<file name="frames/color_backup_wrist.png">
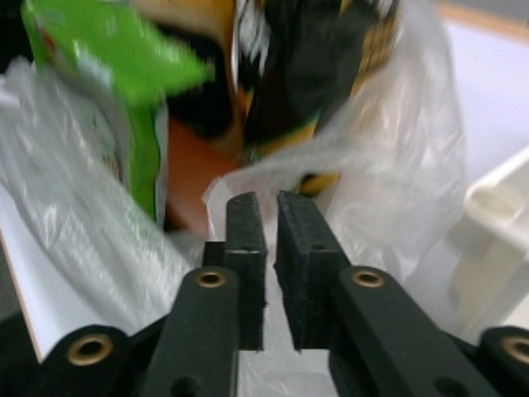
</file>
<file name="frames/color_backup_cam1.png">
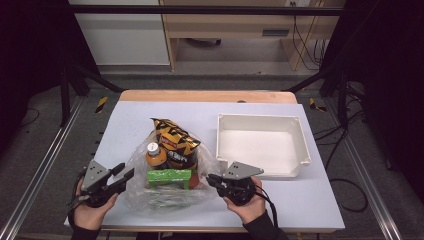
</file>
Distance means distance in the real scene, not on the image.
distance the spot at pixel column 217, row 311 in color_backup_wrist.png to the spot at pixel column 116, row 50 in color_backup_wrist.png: 11.5 cm
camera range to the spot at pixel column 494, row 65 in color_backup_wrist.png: 36.1 cm
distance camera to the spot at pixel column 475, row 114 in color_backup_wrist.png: 30.8 cm
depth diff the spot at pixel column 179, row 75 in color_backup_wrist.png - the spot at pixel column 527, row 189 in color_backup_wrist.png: -6.7 cm
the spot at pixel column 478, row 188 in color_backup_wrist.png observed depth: 14.4 cm
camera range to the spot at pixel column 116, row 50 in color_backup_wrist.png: 13.3 cm
